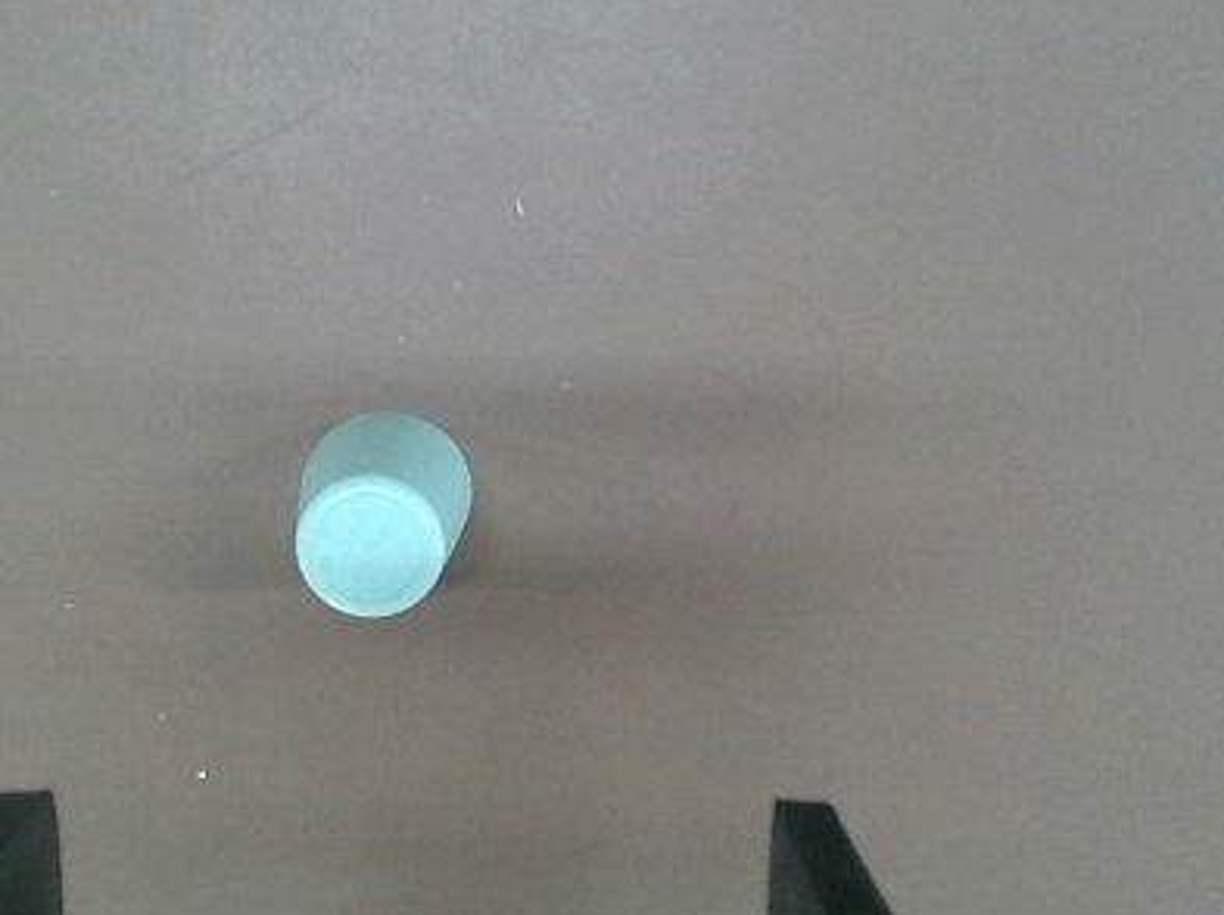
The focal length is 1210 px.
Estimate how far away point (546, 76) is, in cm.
50.6
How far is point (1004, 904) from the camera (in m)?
0.581
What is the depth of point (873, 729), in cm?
56.3
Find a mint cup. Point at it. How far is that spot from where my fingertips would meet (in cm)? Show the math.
Where the fingertips would meet: pixel (426, 829), depth ≈ 16.4 cm
Mint cup: pixel (384, 496), depth ≈ 44.6 cm
Forward = object depth - fingertip depth = 44.6 - 16.4 = 28.2 cm
Right of the fingertips ≈ -3.4 cm
Down from the fingertips ≈ -2.1 cm
Total distance = √(forward² + right² + down²) = √(28.2² + (-3.4)² + (-2.1)²) = 28.5 cm
